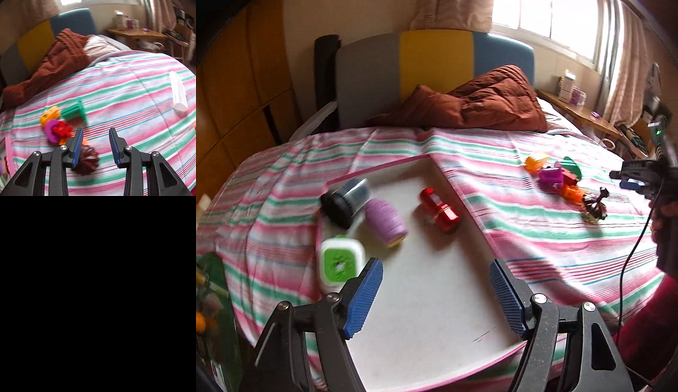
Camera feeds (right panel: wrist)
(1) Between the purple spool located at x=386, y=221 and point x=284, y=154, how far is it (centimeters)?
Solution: Around 46 cm
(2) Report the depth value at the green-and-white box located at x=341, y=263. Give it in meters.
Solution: Around 0.16 m
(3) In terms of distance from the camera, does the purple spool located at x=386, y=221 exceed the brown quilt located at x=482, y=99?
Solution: No
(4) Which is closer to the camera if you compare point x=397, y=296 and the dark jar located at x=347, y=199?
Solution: Point x=397, y=296
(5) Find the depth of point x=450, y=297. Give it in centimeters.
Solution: Around 18 cm
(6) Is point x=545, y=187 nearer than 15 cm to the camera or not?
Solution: No
